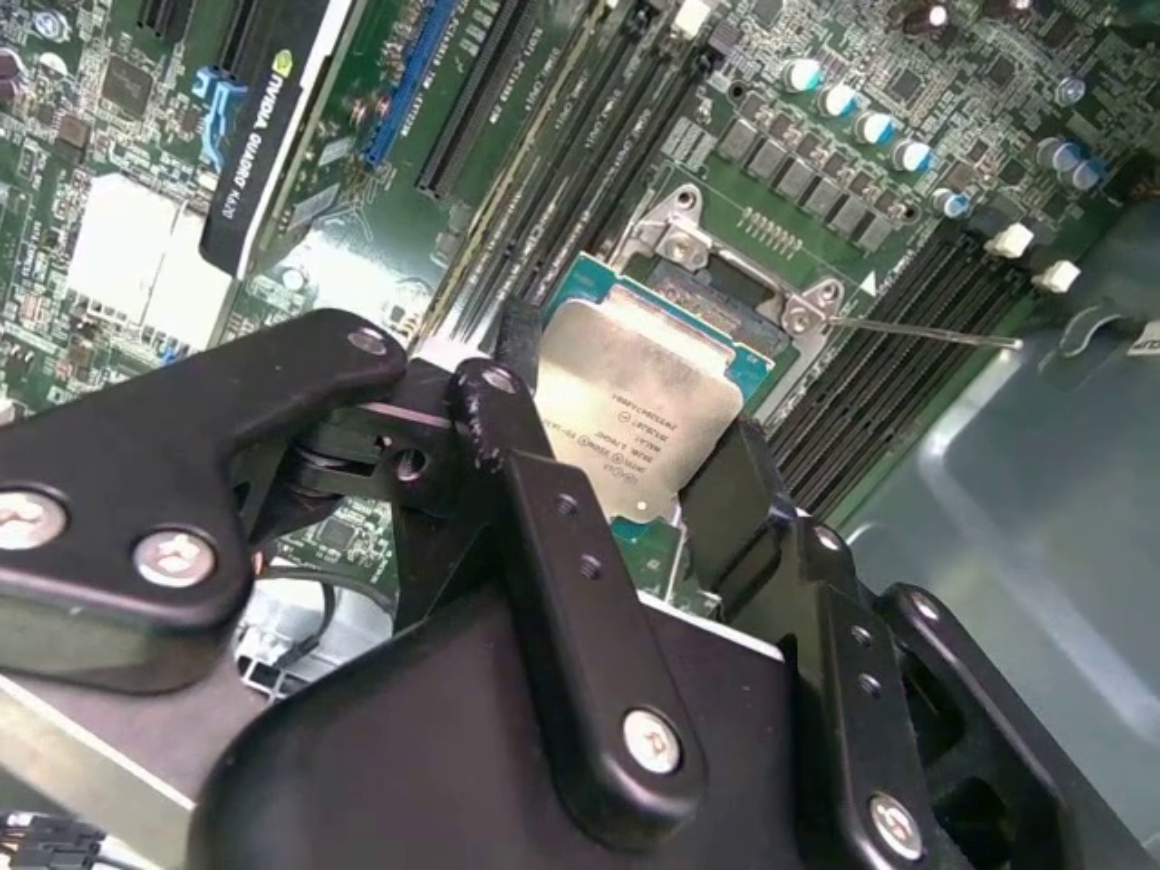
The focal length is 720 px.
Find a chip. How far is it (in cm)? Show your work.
Location: (127, 89)
Edges: (105, 76), (148, 99)
Size in pixels = √((148 − 105)² + (99 − 76)²) = 49 px
True size ≈ 1.3 cm
Distance from the camera = focal length × true size ÷ size in pixels = 720 × 1.3 ÷ 49 = 19.1 cm
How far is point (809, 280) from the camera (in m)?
0.232
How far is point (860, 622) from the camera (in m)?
0.097
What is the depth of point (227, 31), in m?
0.192
